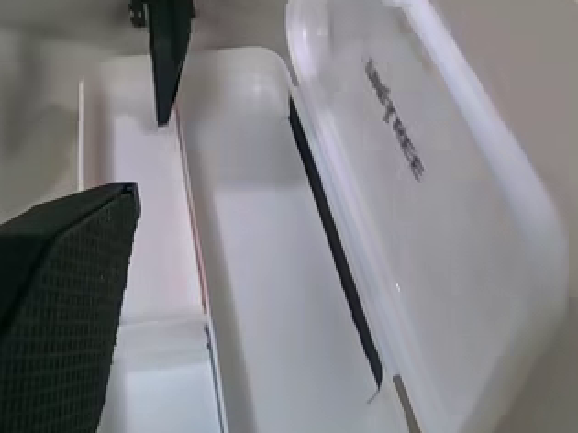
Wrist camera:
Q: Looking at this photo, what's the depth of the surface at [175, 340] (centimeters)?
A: About 22.4 cm.
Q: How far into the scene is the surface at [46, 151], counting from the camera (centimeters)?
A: The camera is 28.6 cm from the surface at [46, 151].
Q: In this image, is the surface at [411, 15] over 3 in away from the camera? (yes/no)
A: Yes
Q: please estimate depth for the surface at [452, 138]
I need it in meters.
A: The camera is 0.160 m from the surface at [452, 138].
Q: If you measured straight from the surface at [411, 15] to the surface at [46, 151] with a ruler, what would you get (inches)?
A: Close to 6.7 in.
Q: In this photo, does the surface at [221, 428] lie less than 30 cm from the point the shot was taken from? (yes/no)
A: Yes
